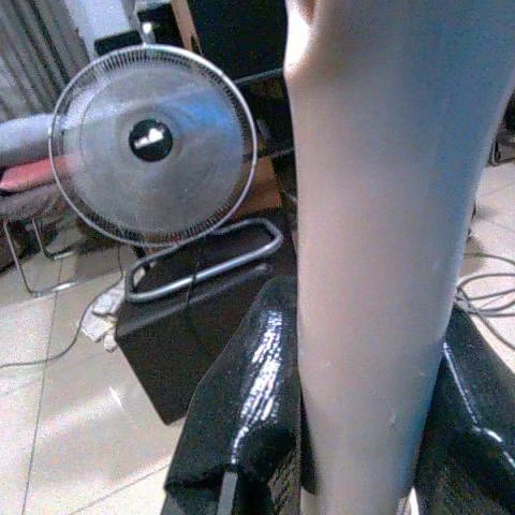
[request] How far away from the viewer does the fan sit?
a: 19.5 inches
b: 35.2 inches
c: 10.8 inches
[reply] b: 35.2 inches
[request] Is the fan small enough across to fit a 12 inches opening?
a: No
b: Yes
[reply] a: No
